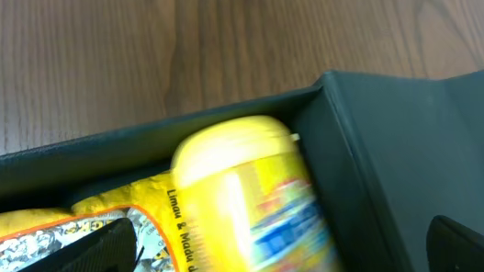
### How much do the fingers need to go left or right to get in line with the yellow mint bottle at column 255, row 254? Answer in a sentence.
The lateral move that lines the hand up with the yellow mint bottle at column 255, row 254 is 0.3 in to the left.

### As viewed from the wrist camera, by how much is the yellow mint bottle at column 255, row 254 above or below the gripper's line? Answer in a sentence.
The gripper-frame vertical offset from the gripper line to the yellow mint bottle at column 255, row 254 comes out to 0.7 in down.

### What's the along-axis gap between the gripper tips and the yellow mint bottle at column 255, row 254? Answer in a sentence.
The remaining forward travel before the fingers are even with the yellow mint bottle at column 255, row 254 is 0.4 in.

